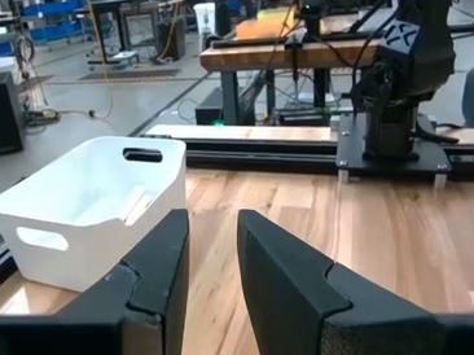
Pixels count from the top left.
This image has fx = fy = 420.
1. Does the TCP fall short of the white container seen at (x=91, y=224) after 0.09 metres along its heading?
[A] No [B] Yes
B
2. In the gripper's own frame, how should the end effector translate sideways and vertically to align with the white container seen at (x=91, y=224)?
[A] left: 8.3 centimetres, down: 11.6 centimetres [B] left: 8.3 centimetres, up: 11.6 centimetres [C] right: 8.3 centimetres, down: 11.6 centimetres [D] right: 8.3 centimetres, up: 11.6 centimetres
A
